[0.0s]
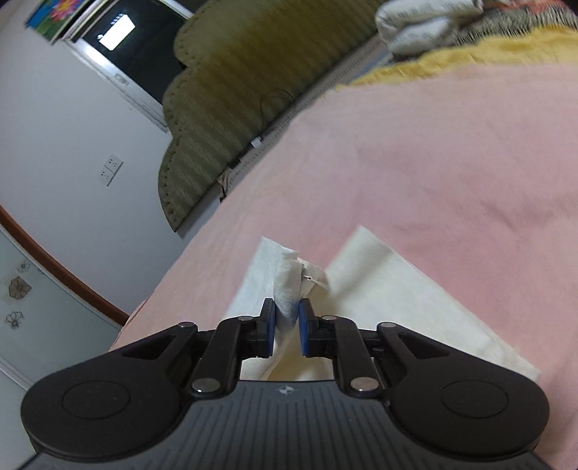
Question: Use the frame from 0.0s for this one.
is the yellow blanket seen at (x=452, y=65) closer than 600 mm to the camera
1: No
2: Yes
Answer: 2: Yes

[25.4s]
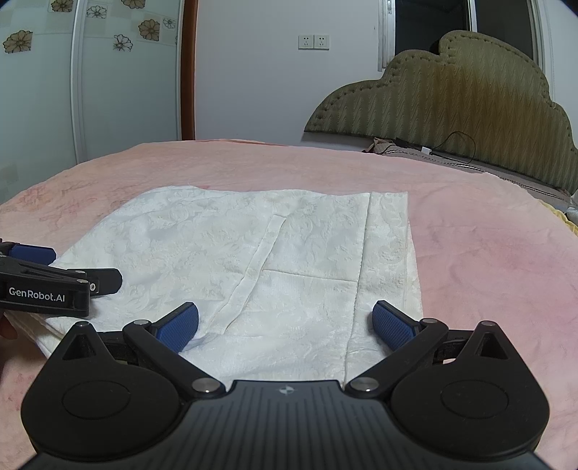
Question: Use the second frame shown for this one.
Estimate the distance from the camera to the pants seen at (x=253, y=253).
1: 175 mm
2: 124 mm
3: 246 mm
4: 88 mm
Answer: 1: 175 mm

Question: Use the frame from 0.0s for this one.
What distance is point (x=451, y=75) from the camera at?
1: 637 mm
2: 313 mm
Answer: 2: 313 mm

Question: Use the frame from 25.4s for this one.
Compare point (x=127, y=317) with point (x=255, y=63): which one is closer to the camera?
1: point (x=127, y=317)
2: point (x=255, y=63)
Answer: 1: point (x=127, y=317)

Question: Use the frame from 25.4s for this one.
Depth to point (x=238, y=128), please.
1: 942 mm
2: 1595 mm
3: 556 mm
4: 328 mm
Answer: 2: 1595 mm

